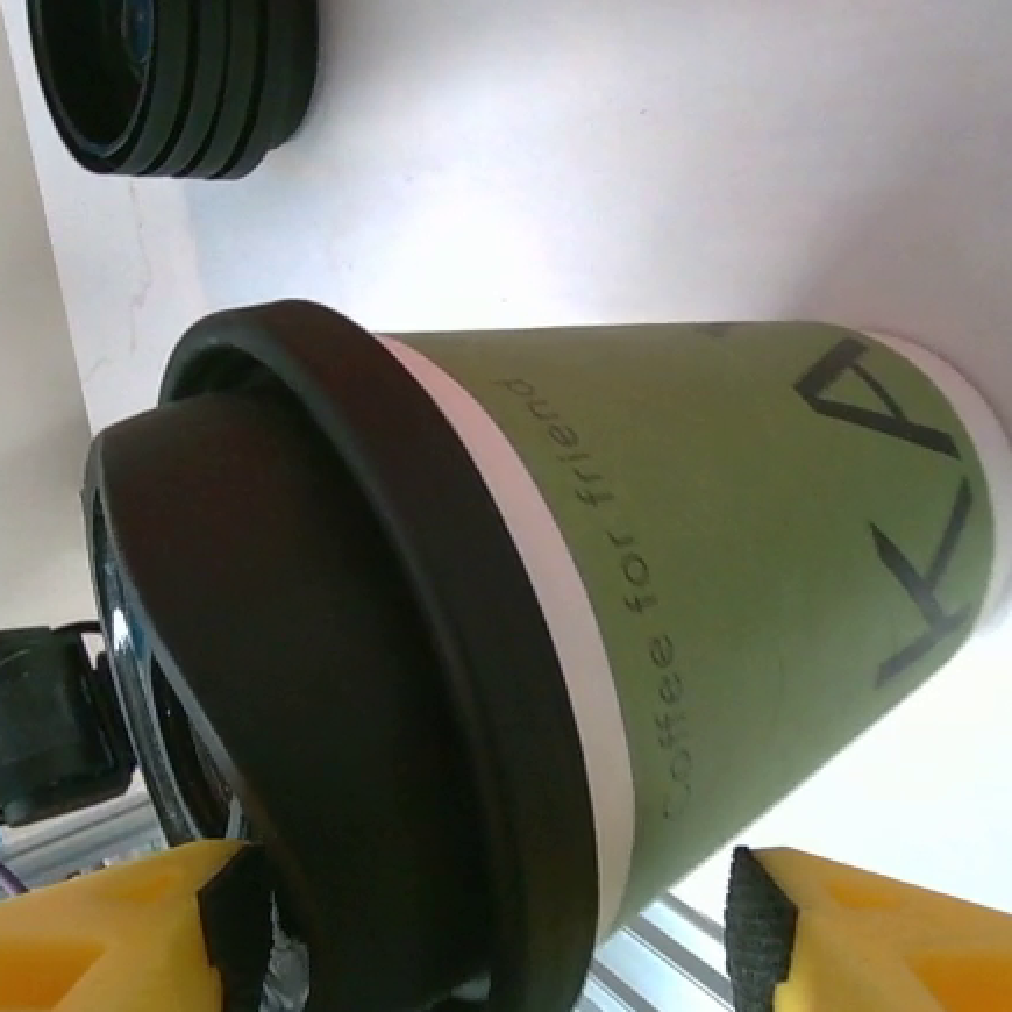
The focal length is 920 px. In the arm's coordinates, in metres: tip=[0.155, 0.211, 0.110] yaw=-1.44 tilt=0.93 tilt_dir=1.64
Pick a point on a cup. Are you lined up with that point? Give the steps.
Cup: pixel (724, 582)
Spot straight below the gripper: (499, 885)
Error right in the image ≈ 0.004 m
Error up in the image ≈ 0.029 m
Image right, in the arm's axes = (cos(yaw), sin(yaw)) = (cos(-1.44), sin(-1.44)) = (0.130, -0.991)
Image up, in the arm's axes = (-sin(yaw), cos(yaw)) = (0.991, 0.130)
Move = error right × image right + error up × image up = 0.004 × (0.130, -0.991) + 0.029 × (0.991, 0.130) = (0.029, 0.000) m
Target = tip + move = (0.155, 0.211) + (0.029, 0.000) = (0.184, 0.211) m
Distance to move = √(0.029² + 0.000²) = 0.029 m
Lined up (within 0.02 m)? 0.029 ≥ 0.02, so no
